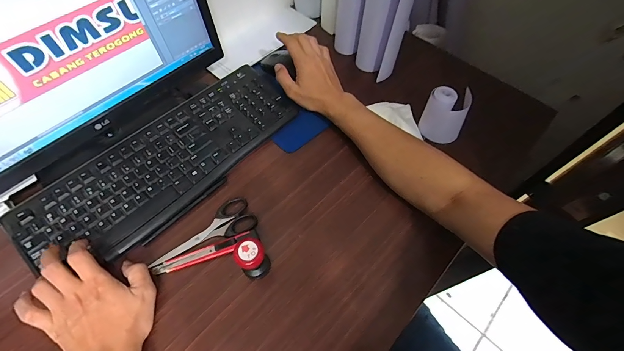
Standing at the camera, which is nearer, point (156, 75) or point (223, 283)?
point (223, 283)

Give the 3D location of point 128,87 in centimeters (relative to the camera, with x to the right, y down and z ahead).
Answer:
(-26.5, -12.7, 43.7)

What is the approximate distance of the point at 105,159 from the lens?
46.7 centimetres

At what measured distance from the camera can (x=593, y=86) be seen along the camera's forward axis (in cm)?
67.5

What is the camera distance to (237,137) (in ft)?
1.652

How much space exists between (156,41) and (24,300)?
0.354m

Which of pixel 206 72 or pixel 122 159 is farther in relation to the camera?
pixel 206 72

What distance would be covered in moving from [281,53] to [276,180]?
0.874 ft

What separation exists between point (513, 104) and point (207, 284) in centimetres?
70.0

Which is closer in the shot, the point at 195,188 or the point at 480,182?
the point at 480,182

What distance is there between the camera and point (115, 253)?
416 mm

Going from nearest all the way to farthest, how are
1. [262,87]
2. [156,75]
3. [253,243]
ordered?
[253,243]
[156,75]
[262,87]

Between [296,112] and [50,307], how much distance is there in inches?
16.74

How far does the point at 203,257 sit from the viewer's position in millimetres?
419

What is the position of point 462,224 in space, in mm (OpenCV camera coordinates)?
(190, 62, 381)

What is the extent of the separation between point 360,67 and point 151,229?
0.492 m

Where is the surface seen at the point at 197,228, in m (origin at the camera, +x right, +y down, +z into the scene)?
(-0.167, 0.077, 0.440)

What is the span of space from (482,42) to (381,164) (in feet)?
2.447

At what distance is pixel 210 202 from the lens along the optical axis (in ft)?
1.510

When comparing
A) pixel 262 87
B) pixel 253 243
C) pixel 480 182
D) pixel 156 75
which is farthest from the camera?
pixel 262 87

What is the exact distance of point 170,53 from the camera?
1.475 ft

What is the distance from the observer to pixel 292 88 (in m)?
0.520

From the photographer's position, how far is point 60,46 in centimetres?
34.8
